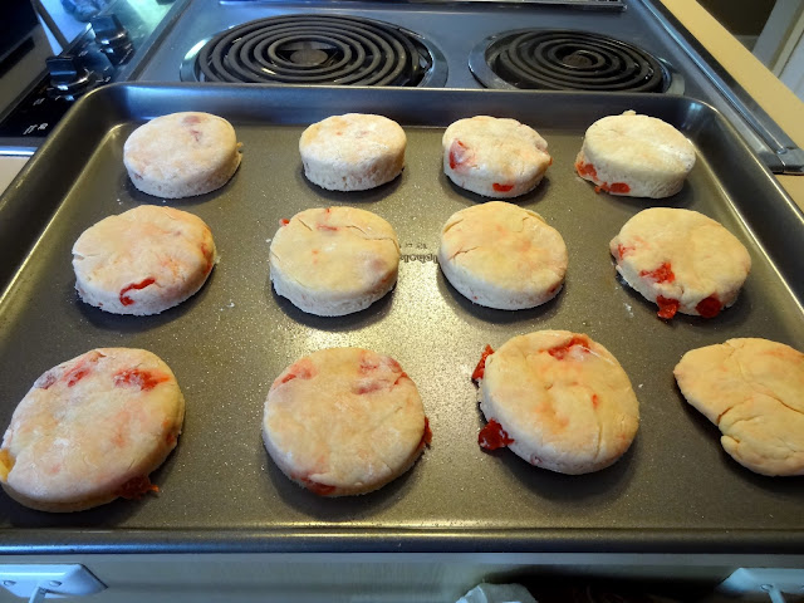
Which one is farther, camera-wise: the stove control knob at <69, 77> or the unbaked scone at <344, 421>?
stove control knob
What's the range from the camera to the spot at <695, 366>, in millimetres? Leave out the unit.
439
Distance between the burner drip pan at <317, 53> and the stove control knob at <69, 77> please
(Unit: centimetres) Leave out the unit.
19.7
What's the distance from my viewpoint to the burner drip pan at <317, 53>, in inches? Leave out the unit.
25.1
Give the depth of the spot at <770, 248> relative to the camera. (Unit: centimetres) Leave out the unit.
51.0
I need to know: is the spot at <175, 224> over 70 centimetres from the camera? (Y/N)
N.
